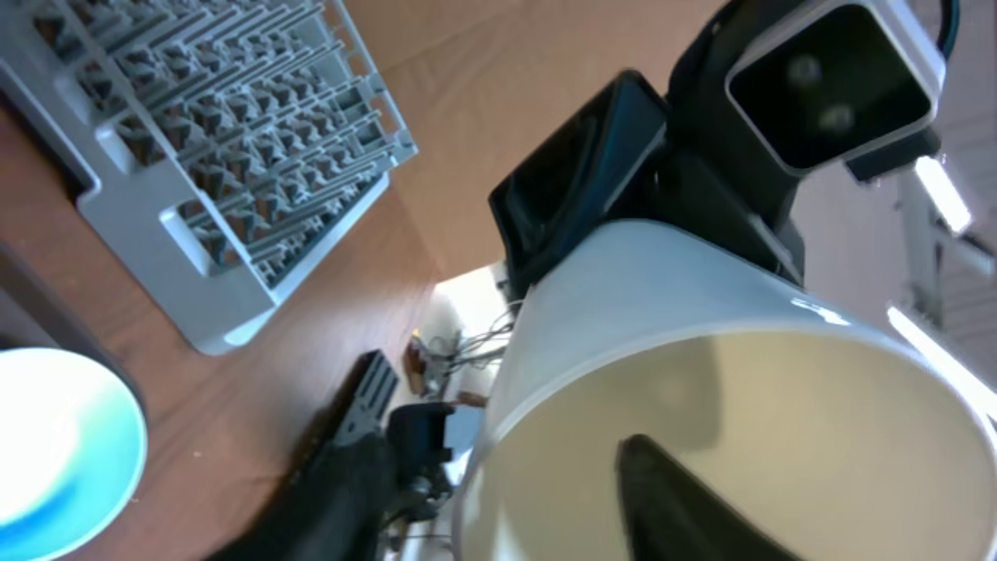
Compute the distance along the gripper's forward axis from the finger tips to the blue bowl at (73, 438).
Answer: 18.3 centimeters more.
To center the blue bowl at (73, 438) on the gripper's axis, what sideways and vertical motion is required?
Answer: The gripper should go 28.6 centimeters left and 17.0 centimeters down.
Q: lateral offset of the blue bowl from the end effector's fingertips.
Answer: Maybe 28.6 centimeters left.
